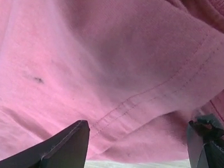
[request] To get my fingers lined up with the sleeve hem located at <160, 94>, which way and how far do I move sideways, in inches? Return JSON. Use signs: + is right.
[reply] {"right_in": 0.5}
